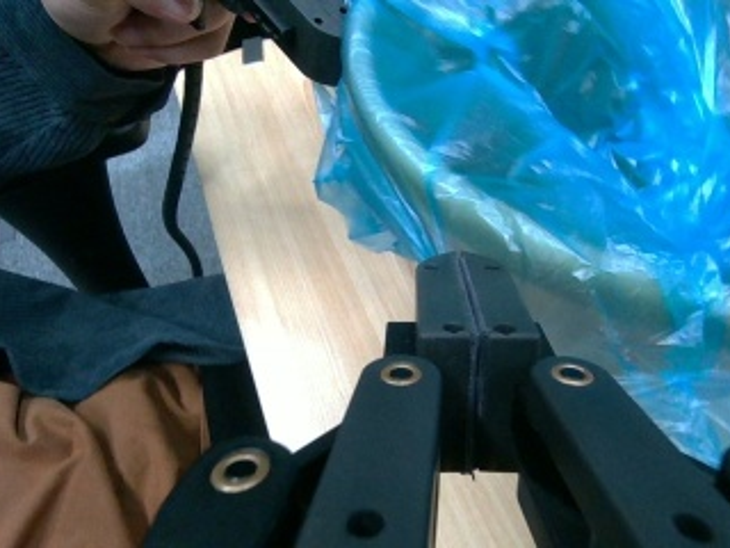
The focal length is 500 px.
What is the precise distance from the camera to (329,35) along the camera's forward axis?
17.1 centimetres

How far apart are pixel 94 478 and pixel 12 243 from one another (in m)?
1.297

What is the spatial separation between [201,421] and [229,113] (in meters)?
0.281

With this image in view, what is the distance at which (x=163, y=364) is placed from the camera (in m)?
0.381

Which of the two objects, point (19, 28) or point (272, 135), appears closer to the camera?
point (19, 28)

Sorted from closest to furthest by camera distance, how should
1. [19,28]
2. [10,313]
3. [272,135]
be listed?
[19,28] → [10,313] → [272,135]

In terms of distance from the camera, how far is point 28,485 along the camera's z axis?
293mm

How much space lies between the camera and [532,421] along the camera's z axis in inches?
2.80

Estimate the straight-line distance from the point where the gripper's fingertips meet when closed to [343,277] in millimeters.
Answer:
238

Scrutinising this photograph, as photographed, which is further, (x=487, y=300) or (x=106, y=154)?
(x=106, y=154)

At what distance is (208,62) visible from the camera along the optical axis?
0.534 meters

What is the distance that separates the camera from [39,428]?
0.315m

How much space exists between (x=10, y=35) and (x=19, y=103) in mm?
40

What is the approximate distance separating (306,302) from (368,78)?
0.658 feet

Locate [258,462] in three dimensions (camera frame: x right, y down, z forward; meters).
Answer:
(-0.013, 0.023, 0.062)

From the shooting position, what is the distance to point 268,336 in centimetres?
32.9

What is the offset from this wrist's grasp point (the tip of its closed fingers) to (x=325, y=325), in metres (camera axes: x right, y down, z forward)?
(-0.044, 0.025, 0.216)

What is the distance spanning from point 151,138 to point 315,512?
5.449 feet

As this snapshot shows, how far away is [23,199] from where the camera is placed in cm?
43.0

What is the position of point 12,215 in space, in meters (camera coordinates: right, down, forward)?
(-0.299, -0.050, 0.446)

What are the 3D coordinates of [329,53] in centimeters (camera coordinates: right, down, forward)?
(-1.2, -7.8, 17.6)

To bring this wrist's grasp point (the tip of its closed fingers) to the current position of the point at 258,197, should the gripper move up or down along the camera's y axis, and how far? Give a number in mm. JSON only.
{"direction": "up", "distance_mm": 70}

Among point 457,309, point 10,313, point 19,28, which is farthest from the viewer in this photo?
point 10,313

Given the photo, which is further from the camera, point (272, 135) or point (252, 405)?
point (272, 135)

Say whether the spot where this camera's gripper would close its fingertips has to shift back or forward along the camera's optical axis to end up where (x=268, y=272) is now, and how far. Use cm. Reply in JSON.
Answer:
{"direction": "forward", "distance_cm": 24.9}

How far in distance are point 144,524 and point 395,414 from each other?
0.287 m

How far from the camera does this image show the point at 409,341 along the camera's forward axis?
0.092 metres
